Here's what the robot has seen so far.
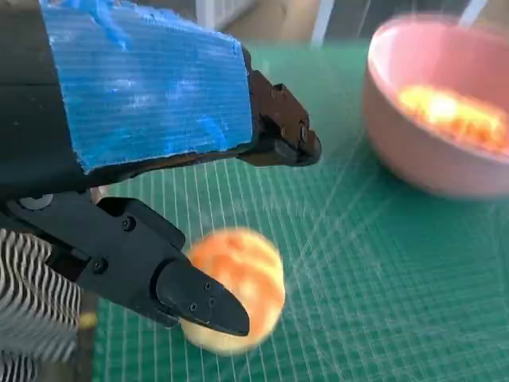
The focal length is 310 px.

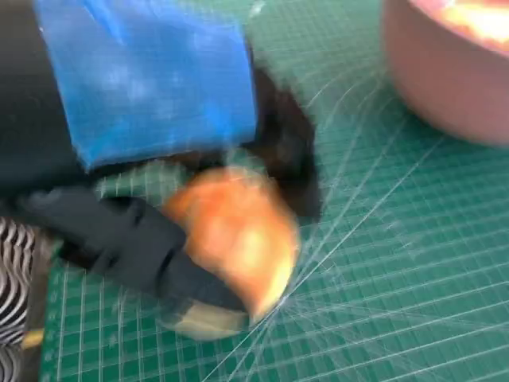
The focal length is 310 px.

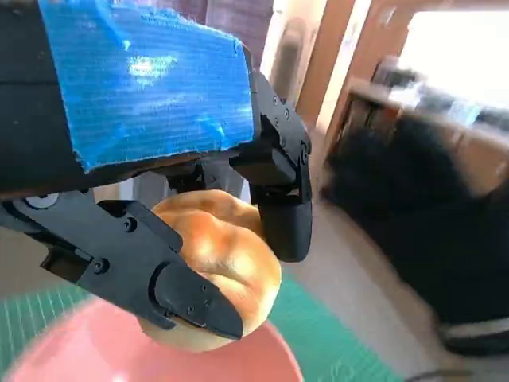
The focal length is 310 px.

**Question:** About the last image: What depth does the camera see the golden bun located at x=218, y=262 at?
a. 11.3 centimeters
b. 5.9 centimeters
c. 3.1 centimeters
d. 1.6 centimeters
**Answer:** a.

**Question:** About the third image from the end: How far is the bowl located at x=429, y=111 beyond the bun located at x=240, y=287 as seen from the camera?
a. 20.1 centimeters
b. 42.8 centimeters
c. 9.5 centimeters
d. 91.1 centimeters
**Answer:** c.

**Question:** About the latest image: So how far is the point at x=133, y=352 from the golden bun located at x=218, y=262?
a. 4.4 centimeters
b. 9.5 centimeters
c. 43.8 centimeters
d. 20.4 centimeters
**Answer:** d.

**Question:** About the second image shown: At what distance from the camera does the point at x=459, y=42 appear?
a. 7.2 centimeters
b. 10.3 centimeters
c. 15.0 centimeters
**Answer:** c.

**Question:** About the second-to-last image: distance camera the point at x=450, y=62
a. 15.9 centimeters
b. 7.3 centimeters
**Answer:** a.

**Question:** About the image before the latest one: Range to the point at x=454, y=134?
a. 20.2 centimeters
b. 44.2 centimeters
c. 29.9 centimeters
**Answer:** a.

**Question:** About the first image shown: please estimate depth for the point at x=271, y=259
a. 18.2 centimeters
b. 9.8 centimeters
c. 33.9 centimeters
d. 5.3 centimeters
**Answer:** a.

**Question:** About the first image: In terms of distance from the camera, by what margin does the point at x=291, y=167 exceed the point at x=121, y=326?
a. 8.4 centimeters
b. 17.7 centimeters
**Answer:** a.

